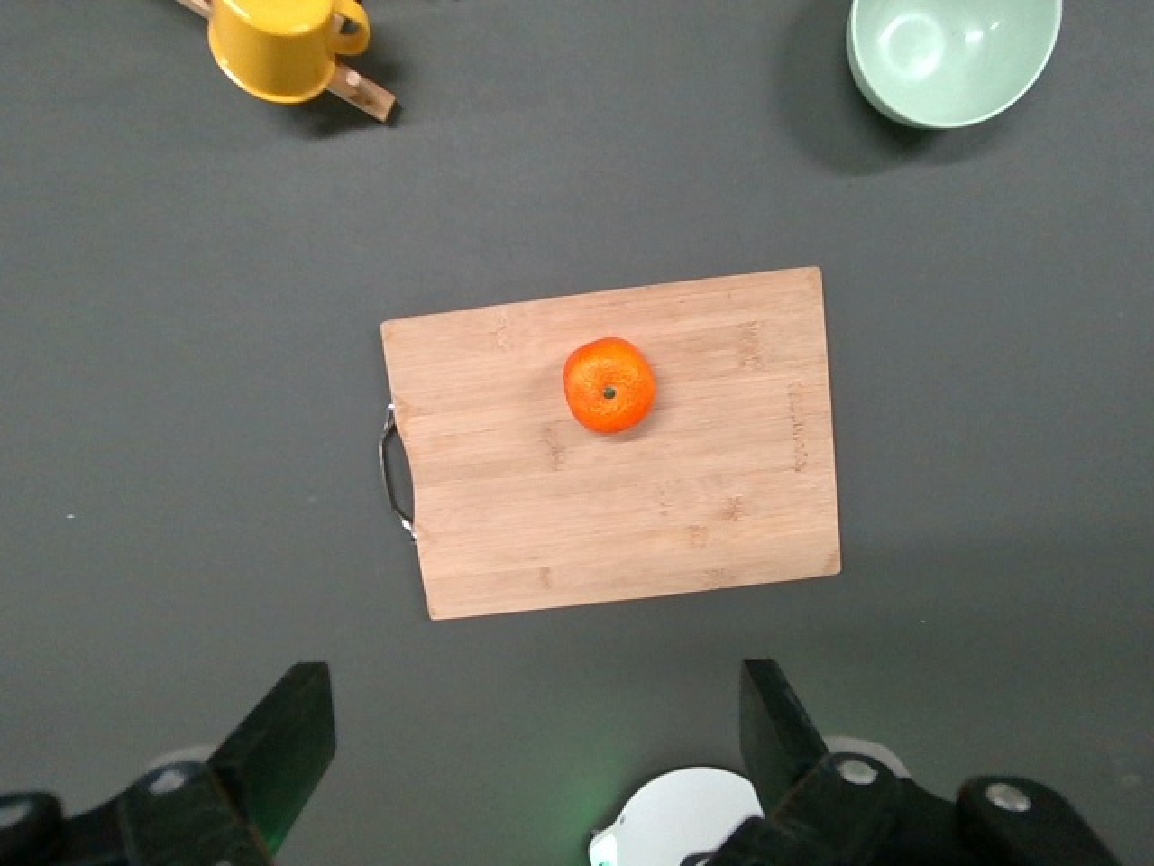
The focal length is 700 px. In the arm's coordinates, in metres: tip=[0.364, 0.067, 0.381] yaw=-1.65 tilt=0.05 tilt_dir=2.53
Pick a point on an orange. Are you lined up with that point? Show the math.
Orange: at (610, 386)
Spot straight below the gripper: (582, 456)
Offset right in the image ≈ 0.022 m
Offset up in the image ≈ 0.057 m
Image right, in the arm's axes = (cos(yaw), sin(yaw)) = (cos(-1.65), sin(-1.65)) = (-0.079, -0.997)
Image up, in the arm's axes = (-sin(yaw), cos(yaw)) = (0.997, -0.079)
Move = offset right * image right + offset up * image up = 0.022 * (-0.079, -0.997) + 0.057 * (0.997, -0.079) = (0.055, -0.026) m
Target = tip + move = (0.364, 0.067) + (0.055, -0.026) = (0.419, 0.041) m
Distance to move = sqrt(0.055^2 + (-0.026)^2) = 0.061 m
Lined up (within 0.02 m)? 0.061 >= 0.02, so no
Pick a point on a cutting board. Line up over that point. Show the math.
Cutting board: at (538, 513)
Spot straight below the gripper: (582, 456)
Offset right in the image ≈ -0.036 m
Offset up in the image ≈ -0.044 m
Image right, in the arm's axes = (cos(yaw), sin(yaw)) = (cos(-1.65), sin(-1.65)) = (-0.079, -0.997)
Image up, in the arm's axes = (-sin(yaw), cos(yaw)) = (0.997, -0.079)
Move = offset right * image right + offset up * image up = -0.036 * (-0.079, -0.997) + (-0.044) * (0.997, -0.079) = (-0.041, 0.039) m
Target = tip + move = (0.364, 0.067) + (-0.041, 0.039) = (0.323, 0.106) m
Distance to move = sqrt((-0.041)^2 + 0.039^2) = 0.057 m
Already lined up (within 0.02 m)? 0.057 >= 0.02, so no
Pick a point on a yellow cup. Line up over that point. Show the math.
Yellow cup: at (278, 46)
Spot straight below the gripper: (582, 456)
Offset right in the image ≈ -0.172 m
Offset up in the image ≈ 0.266 m
Image right, in the arm's axes = (cos(yaw), sin(yaw)) = (cos(-1.65), sin(-1.65)) = (-0.079, -0.997)
Image up, in the arm's axes = (-sin(yaw), cos(yaw)) = (0.997, -0.079)
Move = offset right * image right + offset up * image up = -0.172 * (-0.079, -0.997) + 0.266 * (0.997, -0.079) = (0.279, 0.150) m
Target = tip + move = (0.364, 0.067) + (0.279, 0.150) = (0.643, 0.217) m
Distance to move = sqrt(0.279^2 + 0.150^2) = 0.317 m
Already lined up (within 0.02 m)? 0.317 >= 0.02, so no
